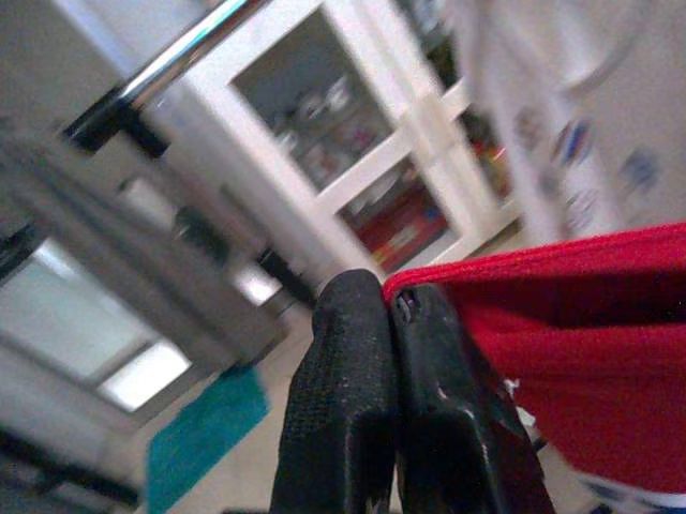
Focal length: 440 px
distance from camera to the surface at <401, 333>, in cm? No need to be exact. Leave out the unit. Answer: 7
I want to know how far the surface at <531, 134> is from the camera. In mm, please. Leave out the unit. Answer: 494
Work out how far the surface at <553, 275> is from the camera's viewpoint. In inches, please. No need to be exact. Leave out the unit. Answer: 3
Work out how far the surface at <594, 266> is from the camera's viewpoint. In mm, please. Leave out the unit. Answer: 82
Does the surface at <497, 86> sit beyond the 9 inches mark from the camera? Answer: yes
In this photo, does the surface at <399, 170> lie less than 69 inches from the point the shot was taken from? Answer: yes
